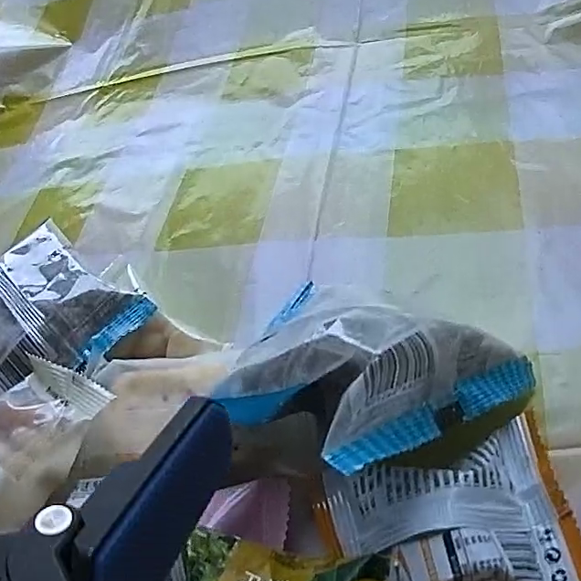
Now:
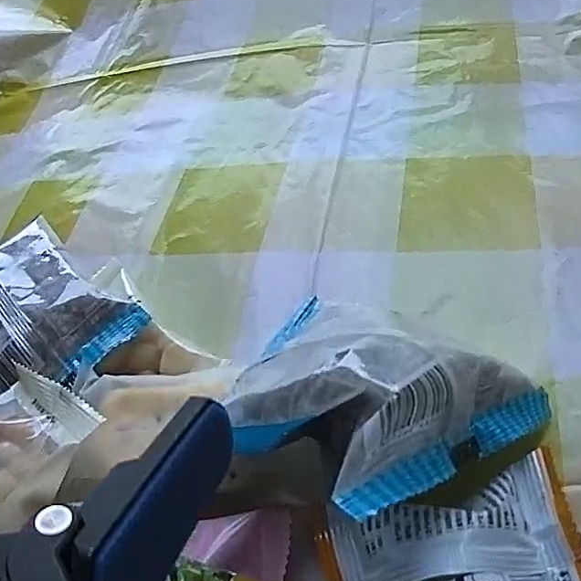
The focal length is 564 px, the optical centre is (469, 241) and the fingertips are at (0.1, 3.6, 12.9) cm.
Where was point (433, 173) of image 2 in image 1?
[421, 161]
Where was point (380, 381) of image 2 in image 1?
[363, 345]
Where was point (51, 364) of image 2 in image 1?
[63, 354]
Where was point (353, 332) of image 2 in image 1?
[342, 306]
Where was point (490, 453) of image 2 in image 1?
[473, 417]
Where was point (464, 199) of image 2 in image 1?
[451, 185]
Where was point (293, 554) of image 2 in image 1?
[292, 520]
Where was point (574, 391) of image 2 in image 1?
[558, 361]
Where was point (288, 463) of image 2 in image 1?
[286, 437]
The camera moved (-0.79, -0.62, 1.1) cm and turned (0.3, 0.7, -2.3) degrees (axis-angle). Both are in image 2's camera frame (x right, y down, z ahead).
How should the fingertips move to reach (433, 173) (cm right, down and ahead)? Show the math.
Match in image 1: (421, 161)
Lens distortion: small
With the camera's turn undone = (421, 161) rotated by (-0.3, -0.7, 2.3) degrees = (417, 162)
Disparity in x = 417 - 433 = -16 px
Pixels from centre = 417 - 469 = -52 px
Depth = (focal length * move right - pixels from centre * move ahead) / disparity = (564 * (-0.79) - (-52) * 1.1) / (-16) = (-445.56 - (-57.2)) / (-16) = -388.36 / (-16) = 24.3 cm
Right of the camera = (x - centre x) * depth / focal length = (433 - 469) * 24.3 / 564 = -1.6 cm
Down from the camera = (y - centre y) * depth / focal length = (173 - 241) * 24.3 / 564 = -2.9 cm
From the fingertips = (right, down, depth) - fingertips = (-1.6, -2.9, 24.3) - (0.1, 3.6, 12.9) = (-1.7, -6.5, 11.4) cm
Would closing now pinch that exact spot? no
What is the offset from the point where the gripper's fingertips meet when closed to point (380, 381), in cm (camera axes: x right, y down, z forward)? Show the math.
Match in image 1: (363, 345)
Lens distortion: small
With the camera's turn undone = (363, 345) rotated by (-0.3, -0.7, 2.3) degrees = (352, 344)
Disparity in y = 344 - 381 = -37 px
Pixels from centre = 344 - 241 = 103 px
Depth = (focal length * move down - pixels from centre * move ahead) / disparity = (564 * (-0.62) - 103 * 1.1) / (-37) = (-349.68 - 113.3) / (-37) = -462.98 / (-37) = 12.5 cm
Right of the camera = (x - centre x) * depth / focal length = (380 - 469) * 12.5 / 564 = -2.0 cm
Down from the camera = (y - centre y) * depth / focal length = (381 - 241) * 12.5 / 564 = 3.1 cm
From the fingertips = (right, down, depth) - fingertips = (-2.0, 3.1, 12.5) - (0.1, 3.6, 12.9) = (-2.1, -0.5, -0.4) cm
Would closing now pinch that exact spot? maybe
